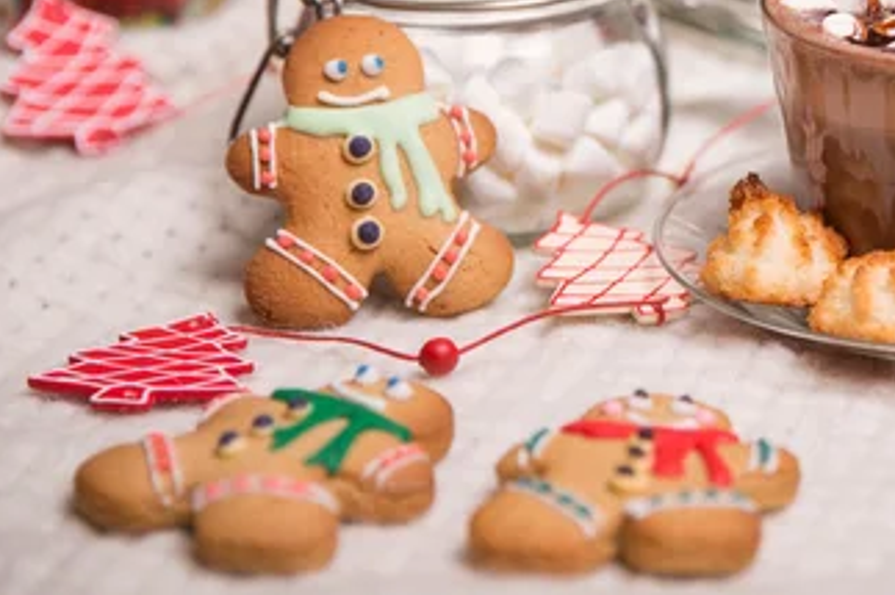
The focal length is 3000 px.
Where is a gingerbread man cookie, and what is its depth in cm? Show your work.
Pixel: (278, 471)
Edge pixels: (78, 510), (453, 435)
Apparent size = sqrt((453 - 78)**2 + (510 - 435)**2) = 382 px
Actual size ~ 7.9 cm
Distance from the camera = focal length * actual size / apparent size = 3000 * 7.9 / 382 = 62.0 cm
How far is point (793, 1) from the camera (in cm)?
72.4
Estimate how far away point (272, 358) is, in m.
0.70
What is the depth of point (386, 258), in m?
0.71
